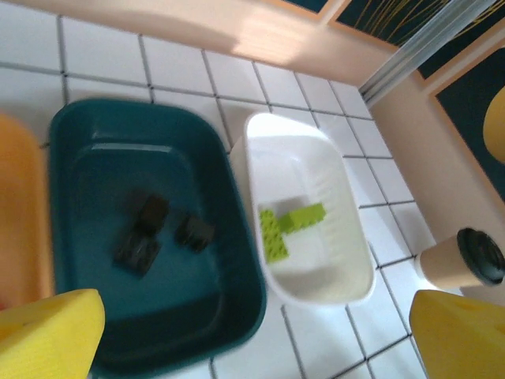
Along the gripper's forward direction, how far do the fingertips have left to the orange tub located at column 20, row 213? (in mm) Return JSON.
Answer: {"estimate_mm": 161}
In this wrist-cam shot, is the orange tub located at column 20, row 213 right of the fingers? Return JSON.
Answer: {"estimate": false}
